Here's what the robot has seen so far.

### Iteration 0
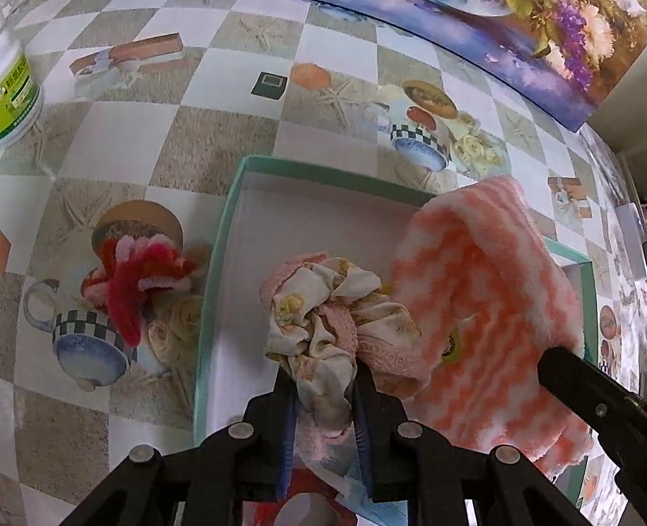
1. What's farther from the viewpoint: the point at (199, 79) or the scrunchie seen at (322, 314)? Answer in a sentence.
The point at (199, 79) is deeper.
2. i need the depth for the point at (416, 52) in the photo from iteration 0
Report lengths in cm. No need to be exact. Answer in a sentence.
The camera is 26 cm from the point at (416, 52) in the photo from iteration 0.

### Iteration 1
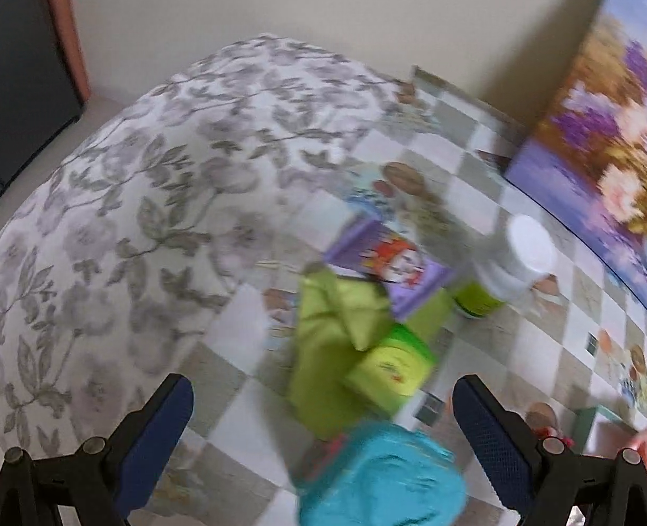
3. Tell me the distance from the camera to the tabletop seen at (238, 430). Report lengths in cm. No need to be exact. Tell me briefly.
Looks like 21 cm.
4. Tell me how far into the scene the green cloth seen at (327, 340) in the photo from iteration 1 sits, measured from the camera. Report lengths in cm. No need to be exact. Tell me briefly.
24 cm or so.
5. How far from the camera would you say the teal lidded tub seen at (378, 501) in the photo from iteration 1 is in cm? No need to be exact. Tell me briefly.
Roughly 13 cm from the viewpoint.
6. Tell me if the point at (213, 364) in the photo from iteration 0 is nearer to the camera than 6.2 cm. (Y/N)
N
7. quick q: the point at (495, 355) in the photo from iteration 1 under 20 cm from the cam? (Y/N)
N
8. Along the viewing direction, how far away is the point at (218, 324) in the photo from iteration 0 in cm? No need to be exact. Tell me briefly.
Approximately 15 cm.
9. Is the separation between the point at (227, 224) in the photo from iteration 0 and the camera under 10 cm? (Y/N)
N
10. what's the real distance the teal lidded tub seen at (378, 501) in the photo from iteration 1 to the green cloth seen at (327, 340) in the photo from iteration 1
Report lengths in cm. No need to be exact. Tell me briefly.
13 cm
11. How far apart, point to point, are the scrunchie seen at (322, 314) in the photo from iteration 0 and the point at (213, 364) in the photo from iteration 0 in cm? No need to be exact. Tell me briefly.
About 7 cm.
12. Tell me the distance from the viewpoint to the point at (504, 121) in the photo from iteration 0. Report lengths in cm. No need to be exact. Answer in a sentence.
It's about 27 cm away.
